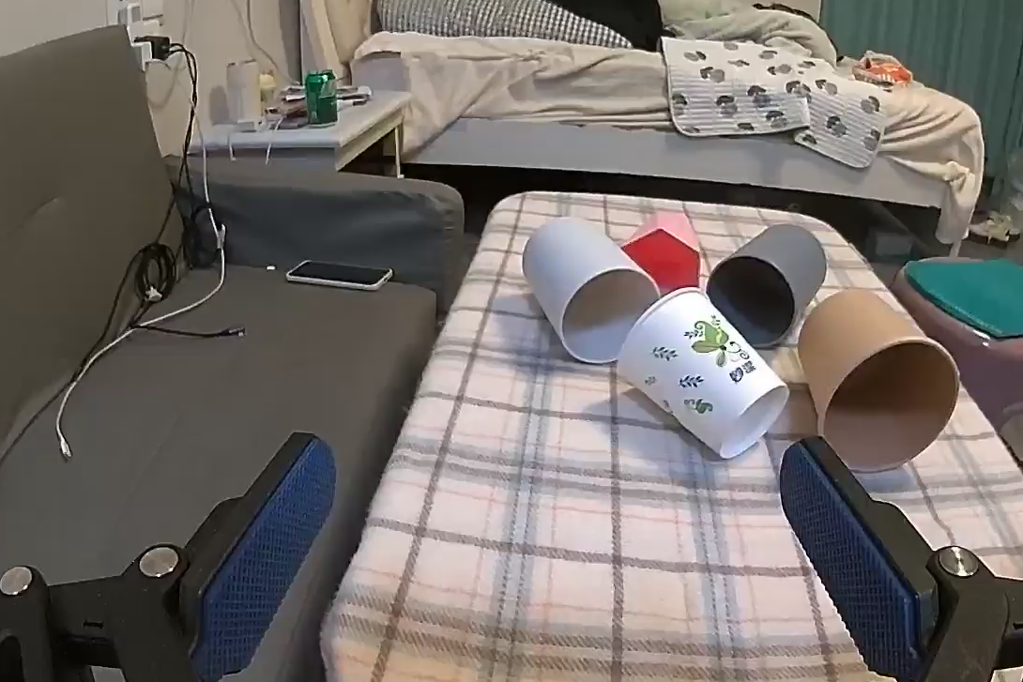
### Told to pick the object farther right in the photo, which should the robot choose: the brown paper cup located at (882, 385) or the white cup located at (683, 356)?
The brown paper cup

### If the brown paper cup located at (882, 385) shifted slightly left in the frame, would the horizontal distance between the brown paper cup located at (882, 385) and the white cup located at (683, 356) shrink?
Yes

